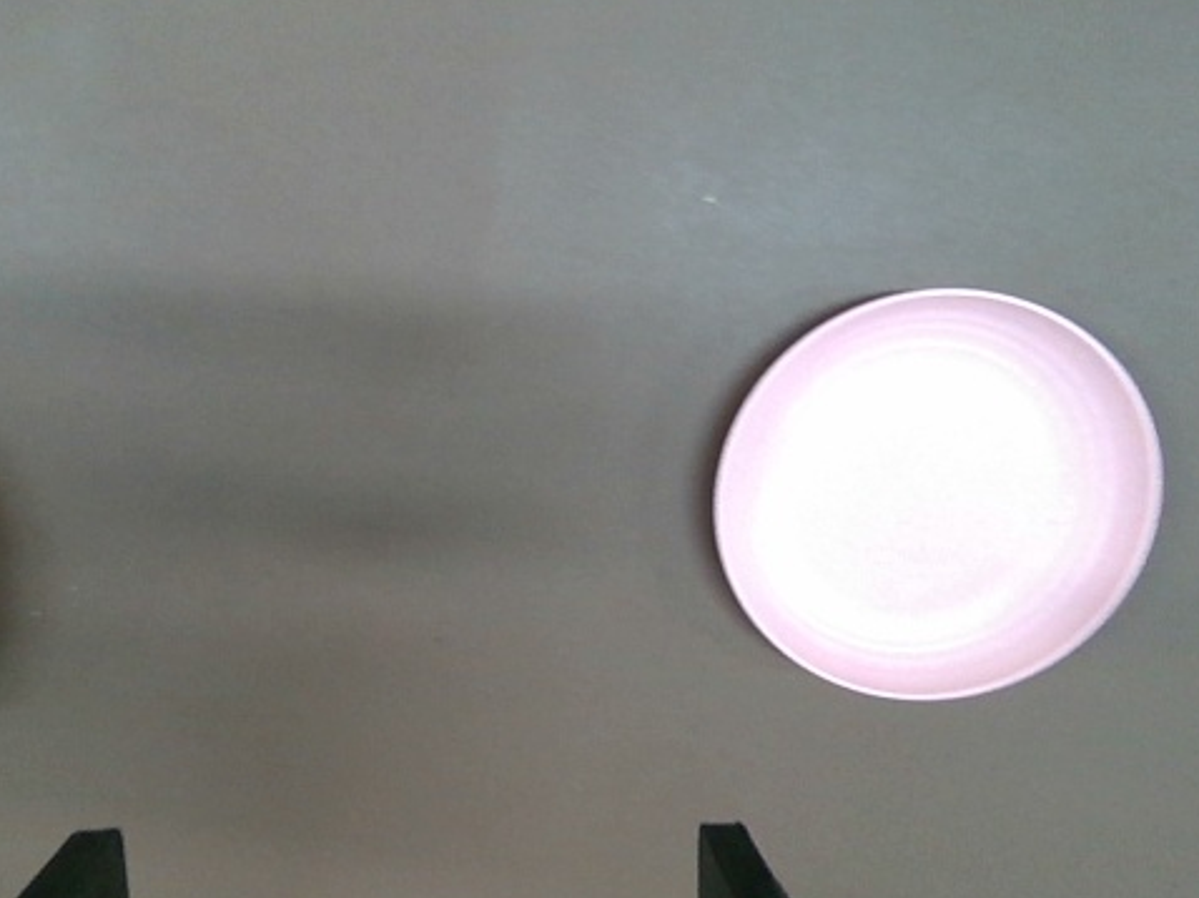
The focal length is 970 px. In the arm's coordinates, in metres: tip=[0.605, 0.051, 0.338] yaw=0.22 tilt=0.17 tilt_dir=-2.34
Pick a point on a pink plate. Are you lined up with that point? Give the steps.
Pink plate: pixel (941, 467)
Spot straight below the gripper: (547, 467)
Gap right in the image ≈ 0.189 m
Gap up in the image ≈ 0.004 m
Image right, in the arm's axes = (cos(yaw), sin(yaw)) = (cos(0.22), sin(0.22)) = (0.976, 0.218)
Image up, in the arm's axes = (-sin(yaw), cos(yaw)) = (-0.218, 0.976)
Move = gap right × image right + gap up × image up = 0.189 × (0.976, 0.218) + 0.004 × (-0.218, 0.976) = (0.184, 0.045) m
Goal = tip + move = (0.605, 0.051) + (0.184, 0.045) = (0.789, 0.096) m
Distance to move = √(0.184² + 0.045²) = 0.189 m
Lined up (within 0.02 m)? 0.189 ≥ 0.02, so no
